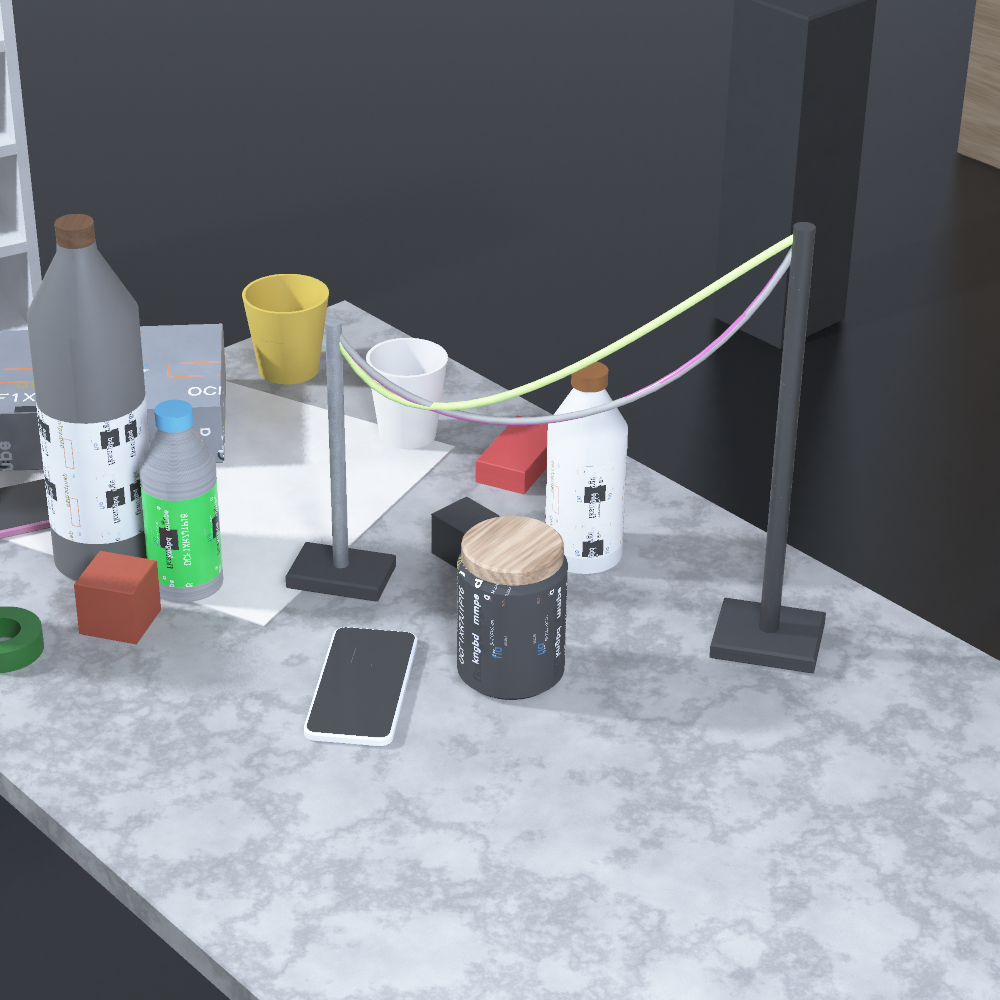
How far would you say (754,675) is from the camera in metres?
1.831

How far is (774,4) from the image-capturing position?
11.562 feet

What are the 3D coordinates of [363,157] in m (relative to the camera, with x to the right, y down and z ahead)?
(-0.261, -0.654, 4.412)

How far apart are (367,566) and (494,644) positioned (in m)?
0.199

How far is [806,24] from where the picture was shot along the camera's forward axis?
3.483m

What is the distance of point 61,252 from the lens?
1.797m

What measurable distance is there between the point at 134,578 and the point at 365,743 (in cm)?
24.7

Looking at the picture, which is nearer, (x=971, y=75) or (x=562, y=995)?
(x=562, y=995)

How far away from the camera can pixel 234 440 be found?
2124mm

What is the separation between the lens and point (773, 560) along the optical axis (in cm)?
181.4

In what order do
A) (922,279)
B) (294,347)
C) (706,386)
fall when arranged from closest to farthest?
(294,347)
(706,386)
(922,279)

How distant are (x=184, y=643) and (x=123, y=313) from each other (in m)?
0.269

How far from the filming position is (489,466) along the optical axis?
2.054 meters

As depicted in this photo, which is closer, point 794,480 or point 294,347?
point 294,347

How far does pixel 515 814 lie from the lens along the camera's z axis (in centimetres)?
168.5

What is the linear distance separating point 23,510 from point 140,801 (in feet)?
1.332

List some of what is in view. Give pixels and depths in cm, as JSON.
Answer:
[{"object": "bottle", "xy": [181, 507], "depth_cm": 185.6}]

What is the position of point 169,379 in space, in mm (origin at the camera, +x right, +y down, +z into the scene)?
(-300, -109, 2097)
